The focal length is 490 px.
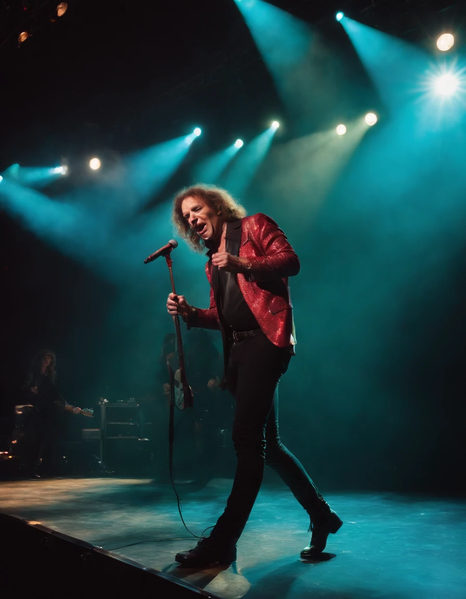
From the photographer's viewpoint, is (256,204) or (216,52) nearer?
(216,52)

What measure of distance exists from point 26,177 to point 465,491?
358 inches

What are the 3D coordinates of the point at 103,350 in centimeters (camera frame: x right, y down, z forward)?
(-276, 108, 1030)

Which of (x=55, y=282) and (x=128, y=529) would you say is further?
(x=55, y=282)

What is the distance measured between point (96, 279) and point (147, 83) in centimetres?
419

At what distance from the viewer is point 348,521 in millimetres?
3277

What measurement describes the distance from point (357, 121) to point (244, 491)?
264 inches

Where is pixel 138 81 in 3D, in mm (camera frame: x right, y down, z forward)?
(-1484, -3431, 7629)

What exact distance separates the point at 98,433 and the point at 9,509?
396cm

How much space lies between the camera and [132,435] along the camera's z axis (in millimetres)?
7547

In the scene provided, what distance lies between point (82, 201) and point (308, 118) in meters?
4.68

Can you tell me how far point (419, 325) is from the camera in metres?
6.61

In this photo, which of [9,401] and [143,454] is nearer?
[143,454]

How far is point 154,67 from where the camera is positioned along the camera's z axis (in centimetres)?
727

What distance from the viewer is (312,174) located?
8.02m

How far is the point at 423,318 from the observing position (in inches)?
261

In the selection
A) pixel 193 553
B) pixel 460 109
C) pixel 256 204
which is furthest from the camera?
pixel 256 204

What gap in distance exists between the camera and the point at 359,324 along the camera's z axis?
23.5ft

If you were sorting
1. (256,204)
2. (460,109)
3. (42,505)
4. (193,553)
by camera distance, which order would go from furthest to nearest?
(256,204) → (460,109) → (42,505) → (193,553)

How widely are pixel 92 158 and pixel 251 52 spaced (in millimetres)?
3748

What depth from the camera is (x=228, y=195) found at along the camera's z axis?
2.74 meters

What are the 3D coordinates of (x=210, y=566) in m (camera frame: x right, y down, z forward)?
(-0.10, 1.14, 2.07)

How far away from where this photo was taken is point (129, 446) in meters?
7.48
